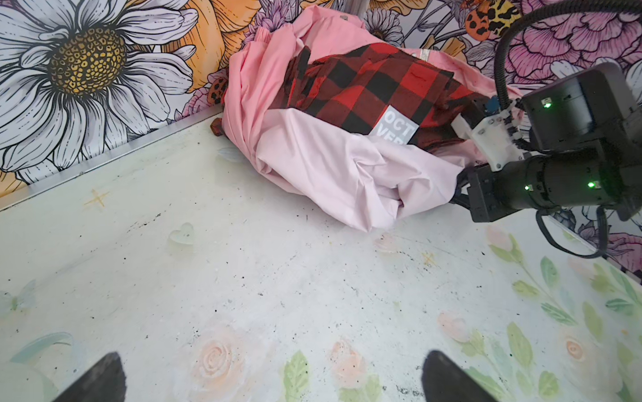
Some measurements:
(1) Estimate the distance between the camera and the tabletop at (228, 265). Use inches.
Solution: 15.3 inches
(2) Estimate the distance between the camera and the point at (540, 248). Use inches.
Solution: 21.9 inches
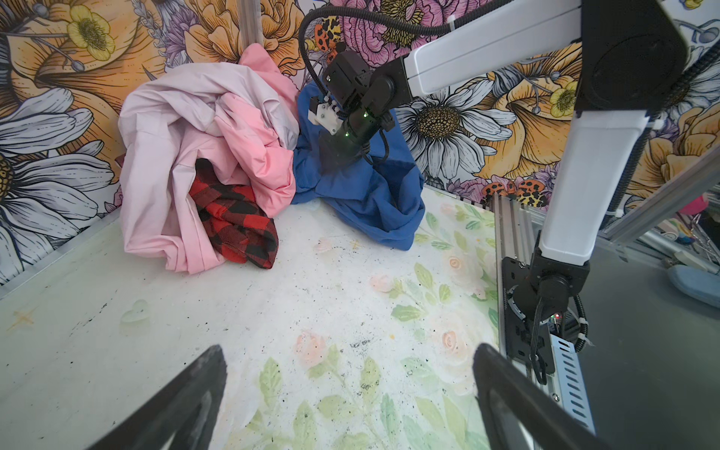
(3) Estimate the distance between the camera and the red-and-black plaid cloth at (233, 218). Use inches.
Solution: 17.3 inches
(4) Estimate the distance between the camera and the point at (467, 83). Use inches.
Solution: 21.9 inches
